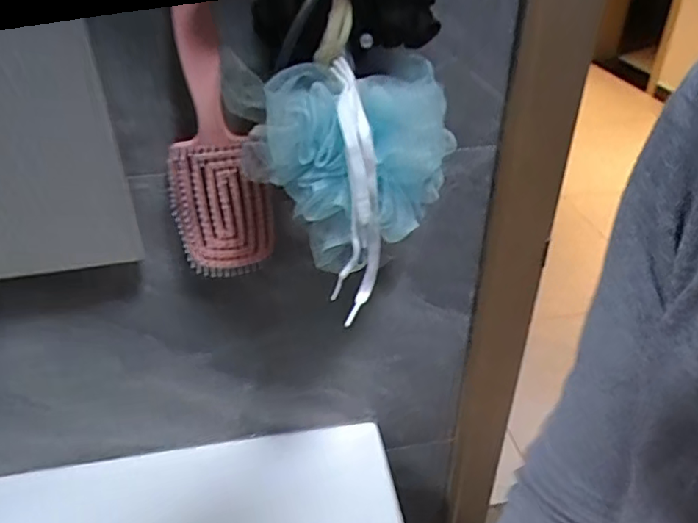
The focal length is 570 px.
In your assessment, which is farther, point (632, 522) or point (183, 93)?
point (183, 93)

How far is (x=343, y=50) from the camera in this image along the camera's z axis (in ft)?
1.20

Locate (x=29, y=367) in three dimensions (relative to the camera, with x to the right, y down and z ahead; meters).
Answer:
(-0.299, 0.099, 0.536)

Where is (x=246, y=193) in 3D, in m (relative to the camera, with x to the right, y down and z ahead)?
(-0.082, -0.054, 0.460)

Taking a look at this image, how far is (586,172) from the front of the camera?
21.12 inches

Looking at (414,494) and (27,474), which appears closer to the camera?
(27,474)

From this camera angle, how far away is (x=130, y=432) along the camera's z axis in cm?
61.7

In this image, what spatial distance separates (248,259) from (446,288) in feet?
0.69

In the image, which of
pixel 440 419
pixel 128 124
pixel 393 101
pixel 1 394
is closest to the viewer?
pixel 393 101

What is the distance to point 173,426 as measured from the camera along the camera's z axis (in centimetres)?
62.5

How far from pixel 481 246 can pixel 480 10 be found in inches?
8.84

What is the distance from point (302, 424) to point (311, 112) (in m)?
0.42

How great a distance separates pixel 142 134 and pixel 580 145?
0.38m

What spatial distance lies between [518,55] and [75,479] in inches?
24.05

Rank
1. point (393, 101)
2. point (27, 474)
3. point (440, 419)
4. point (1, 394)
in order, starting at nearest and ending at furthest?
point (393, 101)
point (1, 394)
point (27, 474)
point (440, 419)

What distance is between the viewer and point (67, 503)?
0.61 metres

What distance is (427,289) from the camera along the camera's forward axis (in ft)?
1.93

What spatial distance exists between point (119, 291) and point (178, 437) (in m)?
0.22

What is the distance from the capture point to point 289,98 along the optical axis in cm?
34.0

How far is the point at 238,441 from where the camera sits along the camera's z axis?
0.66 metres

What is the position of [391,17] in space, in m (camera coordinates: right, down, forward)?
(0.027, -0.155, 0.364)

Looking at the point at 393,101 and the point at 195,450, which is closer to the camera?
the point at 393,101

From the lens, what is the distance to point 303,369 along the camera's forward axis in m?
0.61
